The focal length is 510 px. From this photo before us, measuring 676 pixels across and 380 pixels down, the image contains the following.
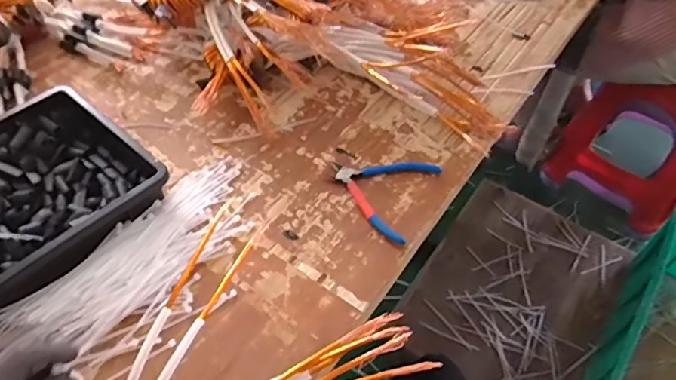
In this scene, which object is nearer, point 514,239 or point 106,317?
point 106,317

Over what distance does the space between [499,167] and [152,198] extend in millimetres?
1275

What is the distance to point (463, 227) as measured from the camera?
52.29 inches

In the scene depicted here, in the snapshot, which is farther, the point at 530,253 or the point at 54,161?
the point at 530,253

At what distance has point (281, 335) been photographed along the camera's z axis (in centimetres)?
54.0

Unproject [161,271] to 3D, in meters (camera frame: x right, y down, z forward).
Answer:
(-0.196, 0.090, 0.563)

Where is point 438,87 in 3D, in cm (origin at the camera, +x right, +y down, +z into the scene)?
(14.5, -14.7, 73.0)

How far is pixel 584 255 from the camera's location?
51.46 inches

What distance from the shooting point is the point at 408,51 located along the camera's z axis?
76.2cm

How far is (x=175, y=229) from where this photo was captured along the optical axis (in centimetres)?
60.2

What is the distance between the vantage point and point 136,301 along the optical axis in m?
0.550

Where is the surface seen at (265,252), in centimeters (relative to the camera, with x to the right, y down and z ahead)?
(-8.7, 7.5, 60.7)

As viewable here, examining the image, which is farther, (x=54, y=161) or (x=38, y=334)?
(x=54, y=161)

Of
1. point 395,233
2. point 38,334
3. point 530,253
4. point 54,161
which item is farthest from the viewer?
point 530,253

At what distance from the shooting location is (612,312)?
116.5cm

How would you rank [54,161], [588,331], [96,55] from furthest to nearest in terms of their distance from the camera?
[588,331]
[96,55]
[54,161]

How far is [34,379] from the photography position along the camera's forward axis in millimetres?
352

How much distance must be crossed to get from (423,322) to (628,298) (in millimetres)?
473

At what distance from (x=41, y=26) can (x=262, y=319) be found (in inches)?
24.85

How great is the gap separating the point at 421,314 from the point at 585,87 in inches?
40.30

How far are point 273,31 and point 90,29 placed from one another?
30.5 centimetres

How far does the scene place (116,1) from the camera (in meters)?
0.899

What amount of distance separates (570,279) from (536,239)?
0.130m
